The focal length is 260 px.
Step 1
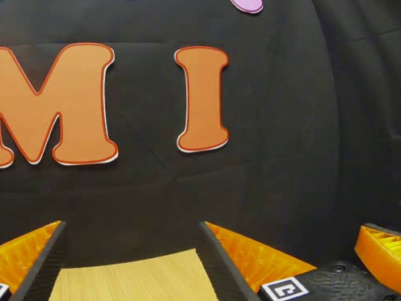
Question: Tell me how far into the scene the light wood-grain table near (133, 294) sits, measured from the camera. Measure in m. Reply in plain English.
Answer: Maybe 0.602 m.

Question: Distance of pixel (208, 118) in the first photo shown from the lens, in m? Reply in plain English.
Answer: Roughly 0.762 m from the viewpoint.

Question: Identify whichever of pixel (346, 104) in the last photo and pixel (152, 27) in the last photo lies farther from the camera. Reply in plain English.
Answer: It's pixel (346, 104) in the last photo.

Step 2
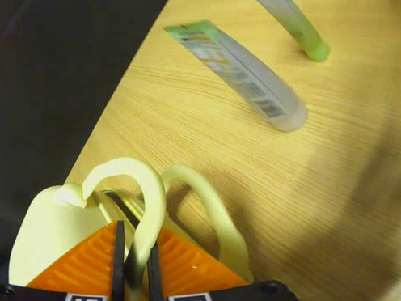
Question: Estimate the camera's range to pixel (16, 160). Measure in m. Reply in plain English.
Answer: The camera is 0.537 m from pixel (16, 160).

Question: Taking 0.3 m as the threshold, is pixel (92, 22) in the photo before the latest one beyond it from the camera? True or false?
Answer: True.

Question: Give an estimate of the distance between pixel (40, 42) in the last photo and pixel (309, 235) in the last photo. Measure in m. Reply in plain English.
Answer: That's roughly 0.626 m.

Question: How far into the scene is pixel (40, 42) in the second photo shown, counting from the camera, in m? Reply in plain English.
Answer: Somewhere near 0.445 m.

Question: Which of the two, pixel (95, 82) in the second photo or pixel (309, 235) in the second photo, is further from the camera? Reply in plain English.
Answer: Pixel (95, 82) in the second photo lies farther out.

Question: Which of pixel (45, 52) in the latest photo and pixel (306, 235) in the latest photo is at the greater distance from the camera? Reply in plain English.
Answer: pixel (45, 52) in the latest photo

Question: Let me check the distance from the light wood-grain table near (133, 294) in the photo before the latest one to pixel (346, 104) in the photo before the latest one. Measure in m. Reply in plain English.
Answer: They're about 1.124 m apart.

